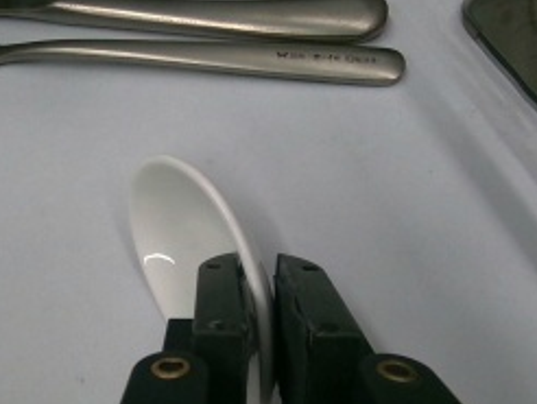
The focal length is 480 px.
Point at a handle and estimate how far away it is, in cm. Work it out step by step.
Pixel: (330, 64)
Endpoints: (8, 48), (402, 67)
Apparent span = sqrt((402 - 8)^2 + (67 - 48)^2) = 394 px
Real span: about 12.4 cm
Distance from the camera = focal length * real span / apparent span = 480 * 12.4 / 394 = 15.1 cm
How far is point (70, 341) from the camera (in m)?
0.12
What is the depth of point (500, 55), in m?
0.14
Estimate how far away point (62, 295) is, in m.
0.12
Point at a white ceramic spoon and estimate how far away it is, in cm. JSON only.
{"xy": [188, 243], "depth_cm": 11.0}
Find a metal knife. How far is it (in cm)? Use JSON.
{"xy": [313, 18], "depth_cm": 14.6}
